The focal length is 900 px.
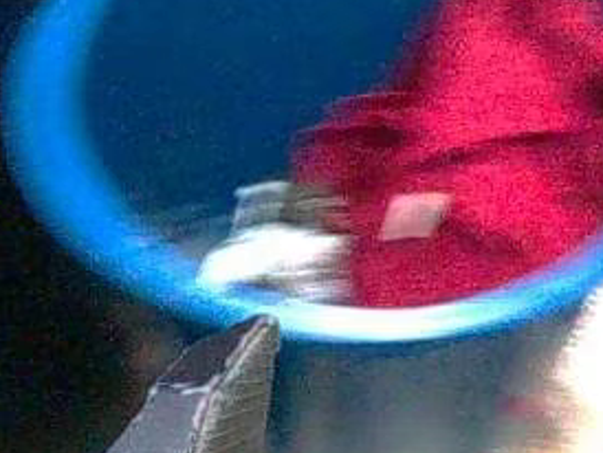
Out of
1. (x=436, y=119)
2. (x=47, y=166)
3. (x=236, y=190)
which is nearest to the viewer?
(x=47, y=166)

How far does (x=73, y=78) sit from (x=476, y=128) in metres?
0.197

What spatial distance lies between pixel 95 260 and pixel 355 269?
0.556 ft

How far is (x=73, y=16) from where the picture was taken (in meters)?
0.447

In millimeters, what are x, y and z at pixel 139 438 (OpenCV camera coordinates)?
(-15, 20, 85)

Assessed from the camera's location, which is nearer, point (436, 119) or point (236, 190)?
point (436, 119)

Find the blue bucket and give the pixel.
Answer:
(80, 128)

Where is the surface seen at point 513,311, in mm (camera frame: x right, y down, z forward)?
(74, 30, 309)

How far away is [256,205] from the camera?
2.143 feet

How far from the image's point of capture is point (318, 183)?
50.6 centimetres

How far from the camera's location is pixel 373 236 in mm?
476

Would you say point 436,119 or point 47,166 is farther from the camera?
point 436,119

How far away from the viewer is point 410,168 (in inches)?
17.96

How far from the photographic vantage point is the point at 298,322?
12.12 inches

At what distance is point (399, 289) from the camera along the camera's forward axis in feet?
1.528

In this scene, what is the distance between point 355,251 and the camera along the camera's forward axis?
1.579 ft

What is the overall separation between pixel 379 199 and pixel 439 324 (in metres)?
0.176

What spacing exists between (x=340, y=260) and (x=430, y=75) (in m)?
0.109
